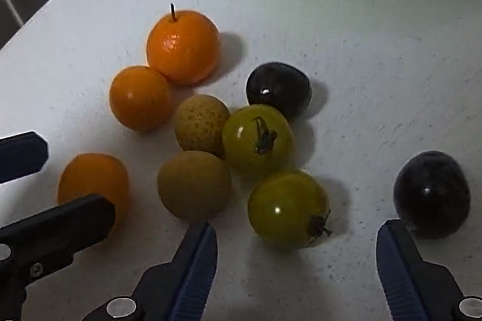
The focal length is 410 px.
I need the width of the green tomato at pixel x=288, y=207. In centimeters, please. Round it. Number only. 3
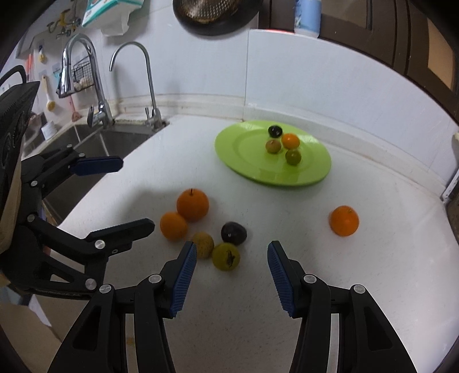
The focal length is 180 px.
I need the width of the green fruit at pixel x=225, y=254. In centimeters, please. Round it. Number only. 3
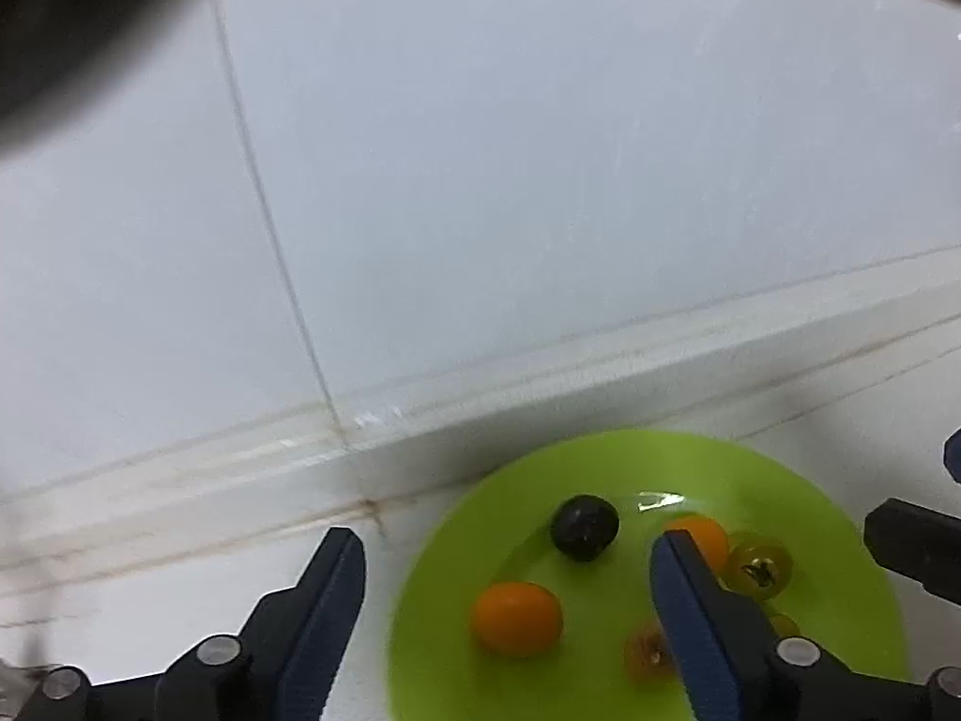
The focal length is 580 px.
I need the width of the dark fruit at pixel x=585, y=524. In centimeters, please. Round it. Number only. 3
